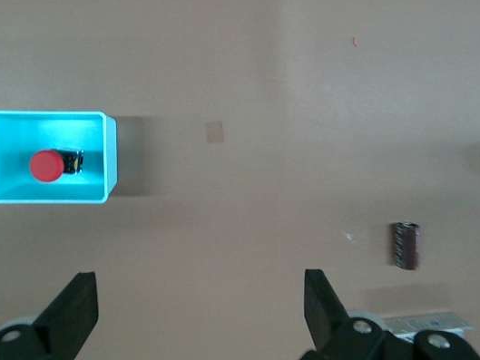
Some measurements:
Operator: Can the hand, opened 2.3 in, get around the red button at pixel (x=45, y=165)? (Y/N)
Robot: Y
